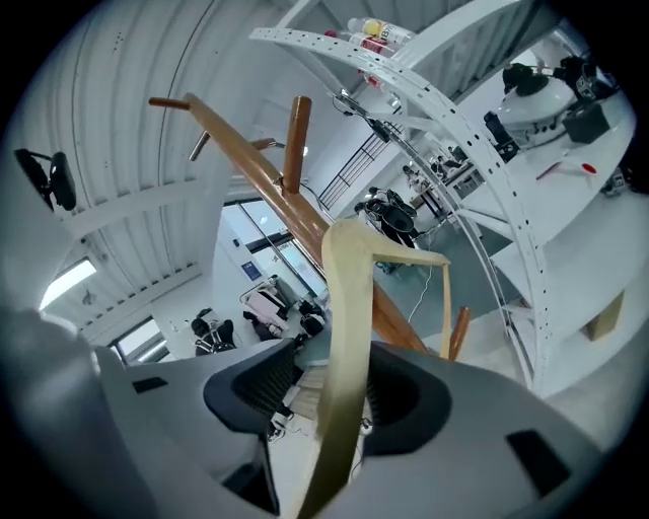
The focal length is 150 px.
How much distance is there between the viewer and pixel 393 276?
238.3cm

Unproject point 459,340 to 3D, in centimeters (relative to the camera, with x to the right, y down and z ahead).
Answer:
(15.3, 8.8, 13.1)

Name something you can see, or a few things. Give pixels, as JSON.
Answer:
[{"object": "clothes hanger", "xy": [350, 336]}]

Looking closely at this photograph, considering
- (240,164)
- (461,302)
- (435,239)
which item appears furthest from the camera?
(435,239)

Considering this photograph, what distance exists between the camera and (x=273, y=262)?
3.795m

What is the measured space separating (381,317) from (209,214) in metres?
2.130

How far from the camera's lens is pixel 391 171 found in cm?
423.6

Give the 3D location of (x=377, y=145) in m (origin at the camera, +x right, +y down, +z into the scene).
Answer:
(1.609, -3.632, 3.921)

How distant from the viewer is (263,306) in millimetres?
2403

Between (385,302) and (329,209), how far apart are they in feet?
18.838

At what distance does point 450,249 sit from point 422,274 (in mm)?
493

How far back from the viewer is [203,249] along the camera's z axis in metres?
1.966

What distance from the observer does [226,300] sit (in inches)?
90.78

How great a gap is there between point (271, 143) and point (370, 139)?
531.9 cm

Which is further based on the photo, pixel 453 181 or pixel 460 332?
pixel 453 181

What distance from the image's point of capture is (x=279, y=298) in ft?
8.847

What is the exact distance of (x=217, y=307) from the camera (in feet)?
7.052

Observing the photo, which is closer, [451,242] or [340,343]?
[340,343]
